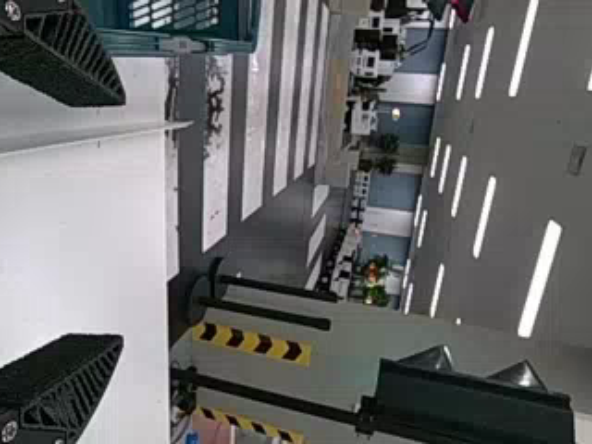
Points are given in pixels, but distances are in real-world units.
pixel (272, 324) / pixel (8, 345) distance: 2.44 m
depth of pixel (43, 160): 0.36 m
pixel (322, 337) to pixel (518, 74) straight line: 4.89 m
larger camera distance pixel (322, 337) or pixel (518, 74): pixel (518, 74)
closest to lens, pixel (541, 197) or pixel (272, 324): pixel (272, 324)
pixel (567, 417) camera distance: 1.54 m
